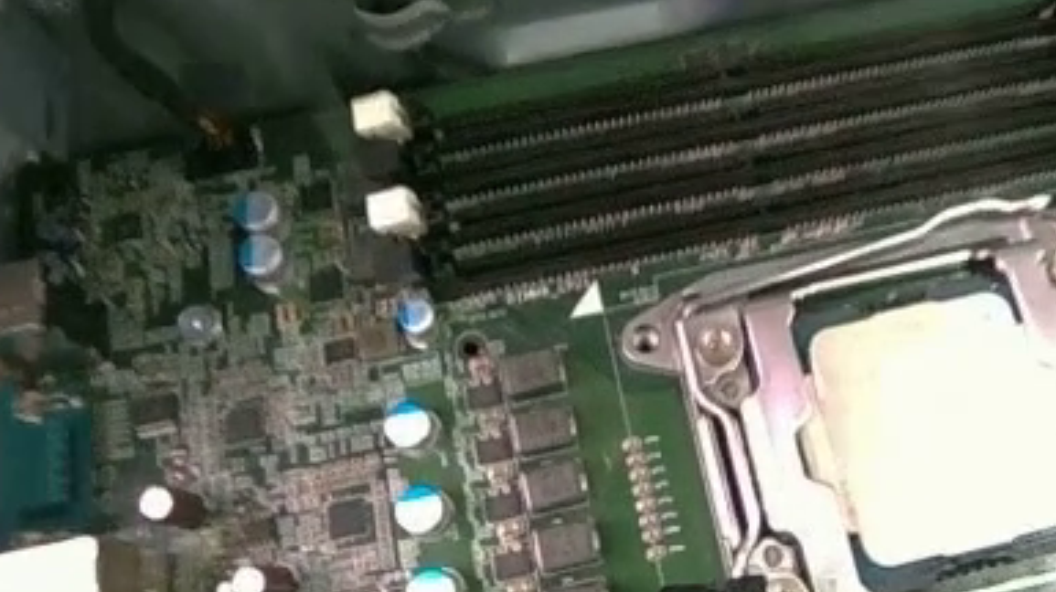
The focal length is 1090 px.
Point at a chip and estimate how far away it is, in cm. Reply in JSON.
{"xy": [541, 426], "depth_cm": 19.3}
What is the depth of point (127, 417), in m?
0.20
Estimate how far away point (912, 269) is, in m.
0.21
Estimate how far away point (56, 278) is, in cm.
18.9
